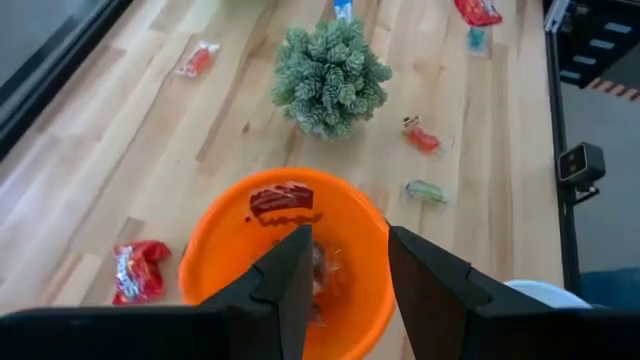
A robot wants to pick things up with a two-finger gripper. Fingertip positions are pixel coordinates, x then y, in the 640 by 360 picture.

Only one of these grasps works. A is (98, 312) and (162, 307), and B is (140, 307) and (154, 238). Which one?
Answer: B

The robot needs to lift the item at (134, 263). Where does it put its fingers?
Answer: [[111, 274], [172, 268]]

